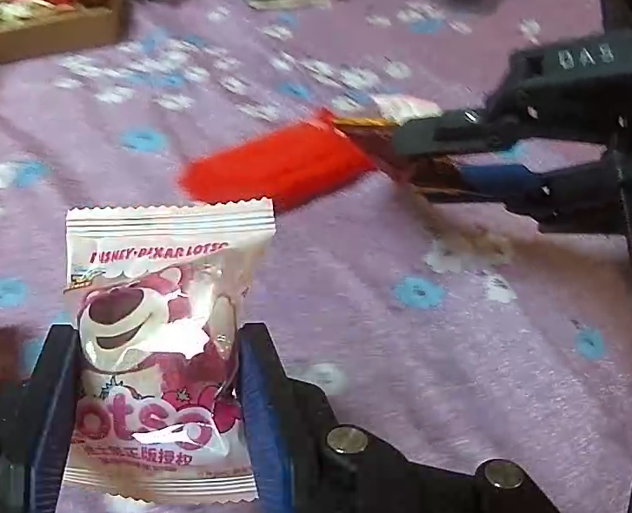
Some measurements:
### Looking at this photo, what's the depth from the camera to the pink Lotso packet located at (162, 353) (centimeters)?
10.3 centimetres

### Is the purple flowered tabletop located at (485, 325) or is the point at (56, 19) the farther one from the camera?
The point at (56, 19)

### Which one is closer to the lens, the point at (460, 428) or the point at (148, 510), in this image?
The point at (148, 510)

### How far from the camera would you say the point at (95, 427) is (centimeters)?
10.5 centimetres

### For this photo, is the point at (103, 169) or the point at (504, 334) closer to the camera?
The point at (504, 334)

